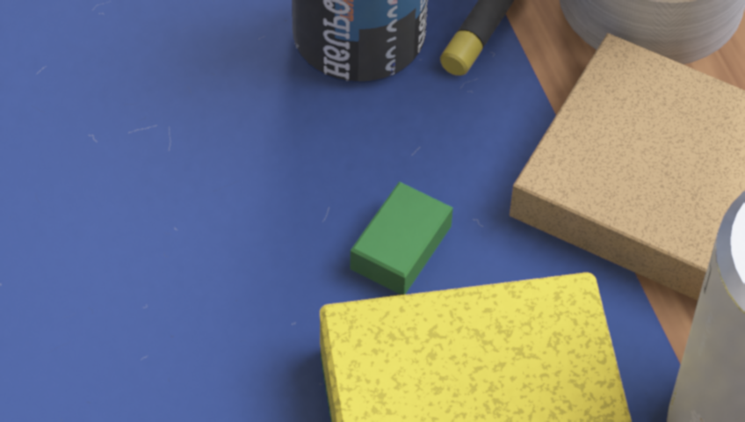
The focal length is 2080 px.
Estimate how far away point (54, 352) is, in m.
0.75
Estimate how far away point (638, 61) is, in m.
0.80
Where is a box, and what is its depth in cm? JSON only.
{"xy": [639, 165], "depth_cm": 77.3}
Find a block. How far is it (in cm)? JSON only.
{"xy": [401, 238], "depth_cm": 76.2}
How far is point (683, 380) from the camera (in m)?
0.70
